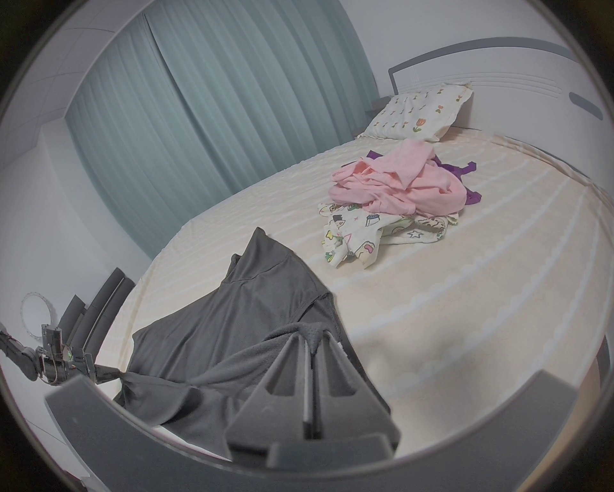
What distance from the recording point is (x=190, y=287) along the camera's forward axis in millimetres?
418

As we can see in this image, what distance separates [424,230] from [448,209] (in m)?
0.055

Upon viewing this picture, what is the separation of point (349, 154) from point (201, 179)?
1.393 m

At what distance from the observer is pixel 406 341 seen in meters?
0.153

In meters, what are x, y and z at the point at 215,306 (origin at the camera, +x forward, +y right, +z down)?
(0.307, -0.190, 0.125)

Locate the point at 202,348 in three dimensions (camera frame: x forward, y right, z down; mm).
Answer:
(239, -187, 183)

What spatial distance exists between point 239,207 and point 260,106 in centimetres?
97.7

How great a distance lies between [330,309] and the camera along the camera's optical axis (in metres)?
0.216

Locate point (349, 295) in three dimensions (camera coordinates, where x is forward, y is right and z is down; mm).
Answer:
(229, 61, 70)

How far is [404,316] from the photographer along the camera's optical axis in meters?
0.175

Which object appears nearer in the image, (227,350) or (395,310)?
(395,310)

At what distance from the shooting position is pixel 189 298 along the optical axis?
1.233ft

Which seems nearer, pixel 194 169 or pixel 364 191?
pixel 364 191

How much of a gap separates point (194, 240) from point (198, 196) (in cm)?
101.0

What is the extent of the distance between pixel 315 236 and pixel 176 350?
38.4 cm

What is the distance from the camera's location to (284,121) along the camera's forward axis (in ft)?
3.901

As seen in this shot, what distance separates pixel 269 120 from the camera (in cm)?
116.9

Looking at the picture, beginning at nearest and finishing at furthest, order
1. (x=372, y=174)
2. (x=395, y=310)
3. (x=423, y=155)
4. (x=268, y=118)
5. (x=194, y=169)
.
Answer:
(x=395, y=310)
(x=423, y=155)
(x=372, y=174)
(x=268, y=118)
(x=194, y=169)

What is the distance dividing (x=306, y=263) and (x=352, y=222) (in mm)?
112

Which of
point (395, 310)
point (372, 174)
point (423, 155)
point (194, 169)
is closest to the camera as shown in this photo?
point (395, 310)

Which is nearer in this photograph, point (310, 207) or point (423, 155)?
point (423, 155)

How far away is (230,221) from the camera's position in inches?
27.86

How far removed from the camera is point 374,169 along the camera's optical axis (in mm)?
286
